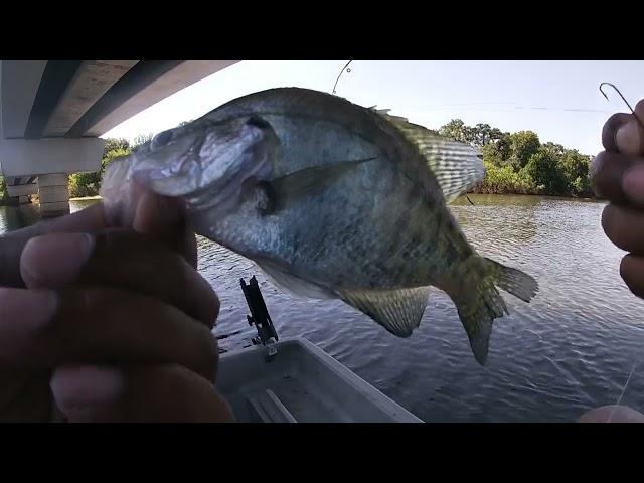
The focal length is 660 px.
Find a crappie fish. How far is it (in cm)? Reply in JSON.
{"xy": [331, 205], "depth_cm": 35.0}
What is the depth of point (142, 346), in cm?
32.8
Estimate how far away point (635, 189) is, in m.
0.408
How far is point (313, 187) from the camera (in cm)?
34.6
